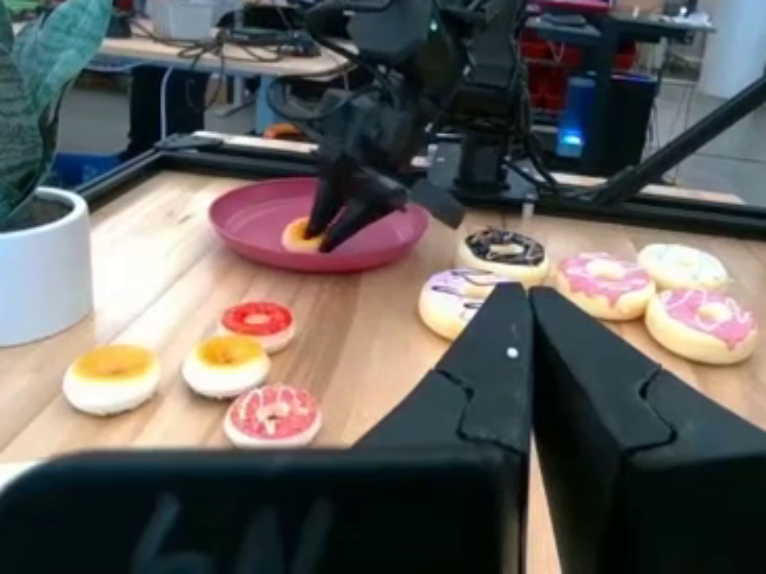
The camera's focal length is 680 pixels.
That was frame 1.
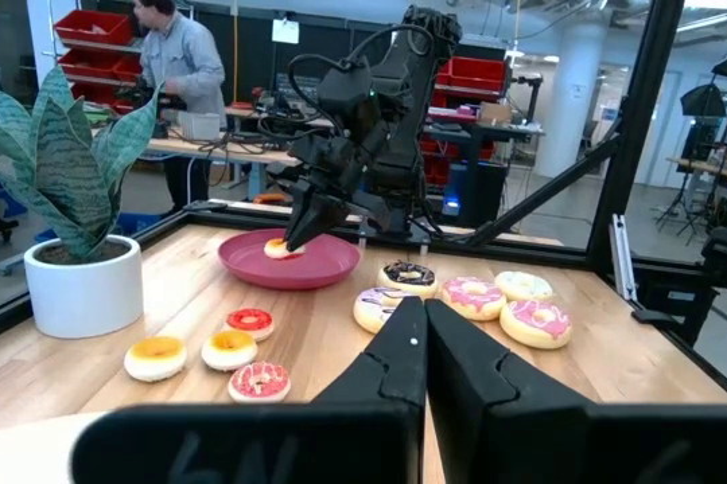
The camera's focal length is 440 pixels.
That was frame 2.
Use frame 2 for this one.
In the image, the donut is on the right.
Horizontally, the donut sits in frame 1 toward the right.
